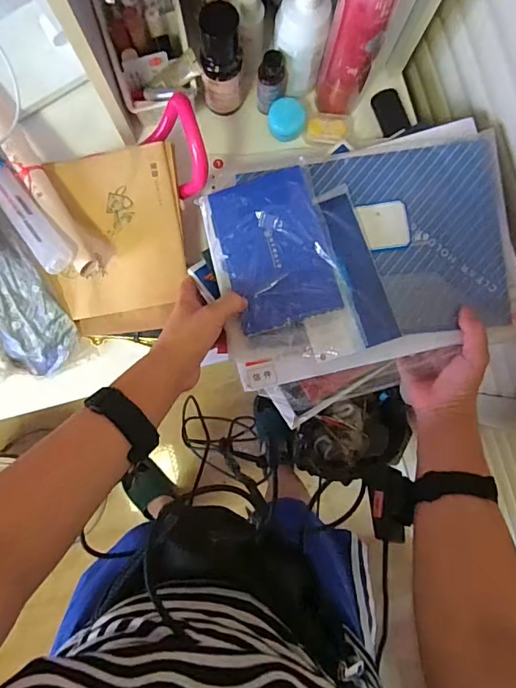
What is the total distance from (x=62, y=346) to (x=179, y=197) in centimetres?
23.1

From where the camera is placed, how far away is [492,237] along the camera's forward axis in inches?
20.09

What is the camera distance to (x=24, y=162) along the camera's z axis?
0.525 meters

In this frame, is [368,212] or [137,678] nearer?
[137,678]

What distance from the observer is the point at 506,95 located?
0.500 m

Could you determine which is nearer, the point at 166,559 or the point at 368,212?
the point at 166,559

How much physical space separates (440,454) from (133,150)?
0.471m

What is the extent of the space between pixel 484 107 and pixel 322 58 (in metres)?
0.197

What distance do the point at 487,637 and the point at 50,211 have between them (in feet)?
1.828

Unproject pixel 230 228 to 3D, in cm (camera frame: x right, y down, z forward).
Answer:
(-3.2, -13.1, 51.0)

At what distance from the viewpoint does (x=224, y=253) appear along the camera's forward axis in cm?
51.0

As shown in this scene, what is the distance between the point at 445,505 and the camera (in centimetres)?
41.9

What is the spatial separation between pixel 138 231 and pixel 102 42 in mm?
221

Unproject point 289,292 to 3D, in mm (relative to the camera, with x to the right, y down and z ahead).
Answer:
(33, -56, 493)

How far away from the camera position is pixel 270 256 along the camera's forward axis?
0.502 metres

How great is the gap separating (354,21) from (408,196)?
18.5 centimetres

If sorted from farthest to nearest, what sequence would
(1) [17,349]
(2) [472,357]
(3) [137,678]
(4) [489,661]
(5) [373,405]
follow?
1. (5) [373,405]
2. (1) [17,349]
3. (2) [472,357]
4. (4) [489,661]
5. (3) [137,678]

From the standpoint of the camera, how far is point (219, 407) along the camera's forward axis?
3.426 feet

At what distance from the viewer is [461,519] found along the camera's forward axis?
403mm

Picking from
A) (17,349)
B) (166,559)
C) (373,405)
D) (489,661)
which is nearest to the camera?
(489,661)

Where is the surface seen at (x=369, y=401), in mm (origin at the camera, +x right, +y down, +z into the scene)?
(274, 141, 1164)

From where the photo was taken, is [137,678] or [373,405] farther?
[373,405]

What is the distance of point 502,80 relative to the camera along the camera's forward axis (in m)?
0.500
